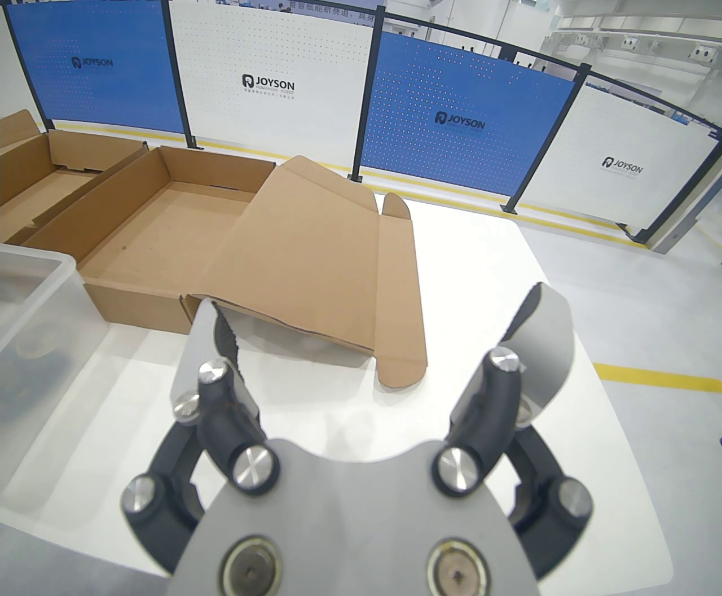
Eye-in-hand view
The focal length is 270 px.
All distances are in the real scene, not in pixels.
| the spot at pixel (x=605, y=226) / the spot at pixel (x=599, y=428) distance | 3.06 metres |
| est. distance the spot at pixel (x=447, y=378) to the spot at pixel (x=630, y=358) | 1.68 metres |
| the spot at pixel (x=418, y=474) depth (from camera) | 0.06 metres |
| far object the spot at pixel (x=447, y=378) vs the spot at pixel (x=605, y=226) | the spot at pixel (x=605, y=226) |
| the spot at pixel (x=418, y=474)–the spot at pixel (x=126, y=49) distance | 3.14 metres |
